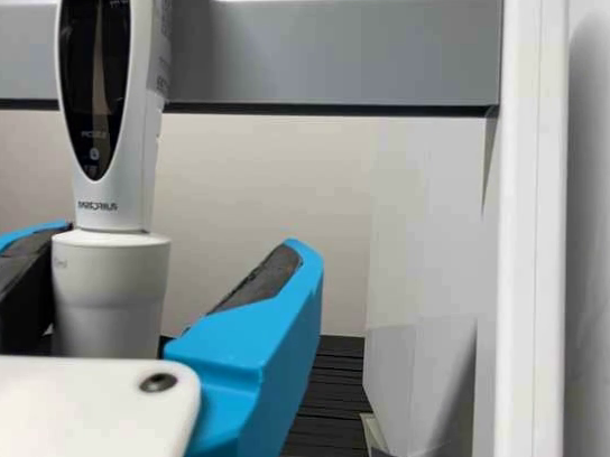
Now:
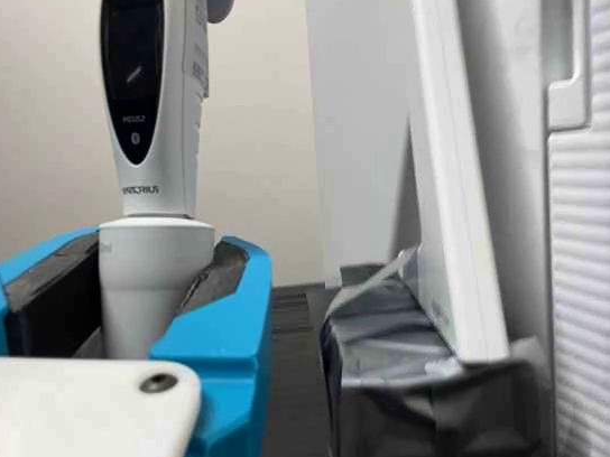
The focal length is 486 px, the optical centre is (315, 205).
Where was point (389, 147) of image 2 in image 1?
[450, 324]
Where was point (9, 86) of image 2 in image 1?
hidden
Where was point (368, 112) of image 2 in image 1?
[431, 256]
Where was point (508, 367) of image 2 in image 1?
out of view
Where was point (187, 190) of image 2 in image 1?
moved
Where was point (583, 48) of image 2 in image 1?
out of view
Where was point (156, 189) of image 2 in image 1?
moved
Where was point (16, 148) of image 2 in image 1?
hidden
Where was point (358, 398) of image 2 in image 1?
out of view
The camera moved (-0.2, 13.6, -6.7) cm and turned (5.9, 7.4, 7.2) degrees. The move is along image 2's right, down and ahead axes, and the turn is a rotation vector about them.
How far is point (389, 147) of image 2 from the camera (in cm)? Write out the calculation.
Match in image 1: (450, 324)
Lens distortion: small
With the camera's turn undone = (450, 324) rotated by (-5.9, -7.4, -7.2) degrees = (404, 360)
Disparity in y = 360 − 147 = 213 px
Pixels from centre = 360 − 205 = 155 px
Depth = (focal length × move down − pixels from centre × move ahead) ÷ disparity = (486 × 13.6 − 155 × (-6.7)) ÷ 213 = (6609.6 − (-1038.5)) ÷ 213 = 7648.1 ÷ 213 = 35.9 cm
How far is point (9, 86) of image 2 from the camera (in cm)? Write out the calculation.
Match in image 1: hidden, so can't triangulate
Depth by eye ≈ 90.6 cm
